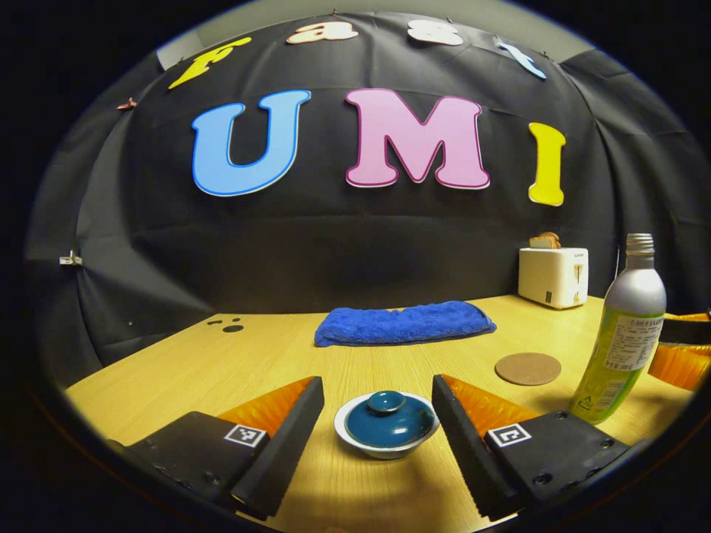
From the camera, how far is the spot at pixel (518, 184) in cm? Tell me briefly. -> Approximately 53.6 cm.
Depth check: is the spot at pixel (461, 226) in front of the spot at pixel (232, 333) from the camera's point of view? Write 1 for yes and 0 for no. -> 0
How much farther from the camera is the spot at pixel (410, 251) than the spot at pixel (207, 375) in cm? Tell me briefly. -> Close to 30.6 cm.
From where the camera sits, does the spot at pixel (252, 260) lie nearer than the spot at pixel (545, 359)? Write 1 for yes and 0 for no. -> 0
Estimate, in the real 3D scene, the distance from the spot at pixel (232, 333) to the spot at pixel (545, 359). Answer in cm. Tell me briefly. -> About 62.0 cm apart.
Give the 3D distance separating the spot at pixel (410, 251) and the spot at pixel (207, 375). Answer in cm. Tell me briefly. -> Roughly 53.6 cm.
